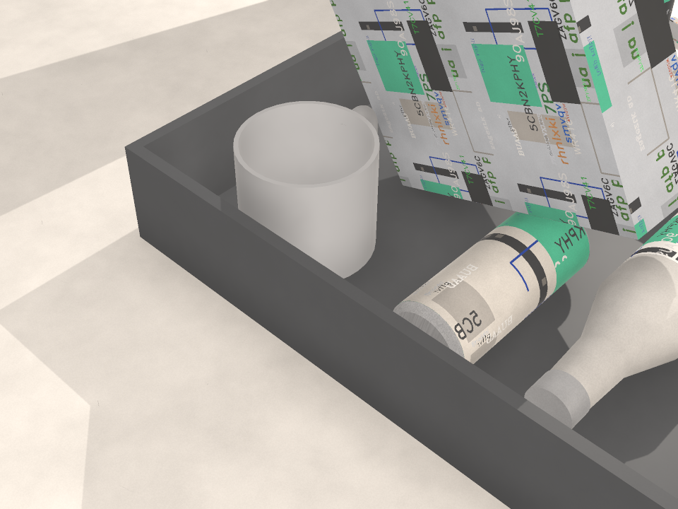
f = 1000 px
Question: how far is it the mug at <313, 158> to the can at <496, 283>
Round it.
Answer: About 17 cm.

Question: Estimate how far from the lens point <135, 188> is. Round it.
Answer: Looks like 64 cm.

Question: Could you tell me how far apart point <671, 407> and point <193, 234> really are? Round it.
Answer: My estimate is 30 cm.

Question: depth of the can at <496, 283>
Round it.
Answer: It's about 57 cm away.

